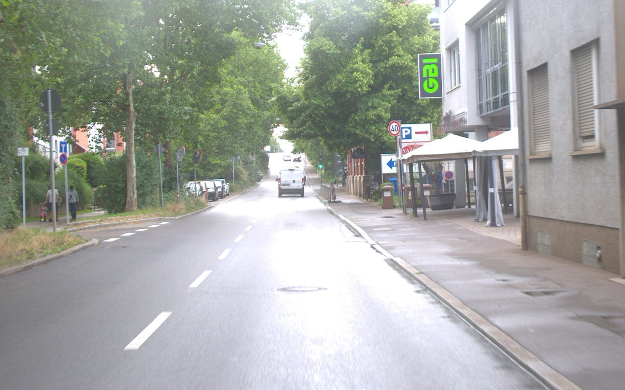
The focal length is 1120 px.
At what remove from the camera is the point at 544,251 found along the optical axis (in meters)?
20.1

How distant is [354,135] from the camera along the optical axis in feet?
204

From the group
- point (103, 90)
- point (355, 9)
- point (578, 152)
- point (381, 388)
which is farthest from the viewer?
point (355, 9)

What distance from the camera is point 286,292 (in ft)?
49.1

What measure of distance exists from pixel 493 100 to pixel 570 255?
65.0ft

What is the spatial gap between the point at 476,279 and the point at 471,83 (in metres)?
25.6

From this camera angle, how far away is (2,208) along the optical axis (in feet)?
70.5

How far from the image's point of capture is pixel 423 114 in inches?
2409

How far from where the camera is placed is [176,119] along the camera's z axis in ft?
184

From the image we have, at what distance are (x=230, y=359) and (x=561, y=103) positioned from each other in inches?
424

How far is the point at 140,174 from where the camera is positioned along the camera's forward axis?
46.4 meters

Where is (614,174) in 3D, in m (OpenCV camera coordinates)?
(4.20, -0.23, 15.44)

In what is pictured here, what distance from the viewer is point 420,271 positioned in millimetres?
17108

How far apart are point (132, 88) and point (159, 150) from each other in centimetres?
473

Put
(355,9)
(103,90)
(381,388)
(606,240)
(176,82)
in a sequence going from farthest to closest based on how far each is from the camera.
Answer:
(355,9)
(176,82)
(103,90)
(606,240)
(381,388)

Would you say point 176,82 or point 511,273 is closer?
point 511,273

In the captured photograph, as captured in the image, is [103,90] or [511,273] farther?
[103,90]

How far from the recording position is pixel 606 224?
52.6ft

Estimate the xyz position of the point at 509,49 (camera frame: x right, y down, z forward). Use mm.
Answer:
(6192, -4388, 34687)

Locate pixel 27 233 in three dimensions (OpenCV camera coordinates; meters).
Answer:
(-6.13, 0.91, 24.19)

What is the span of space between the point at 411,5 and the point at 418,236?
1556 inches

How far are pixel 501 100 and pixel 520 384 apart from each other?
28.6 metres

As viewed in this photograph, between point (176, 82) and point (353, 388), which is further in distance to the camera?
point (176, 82)
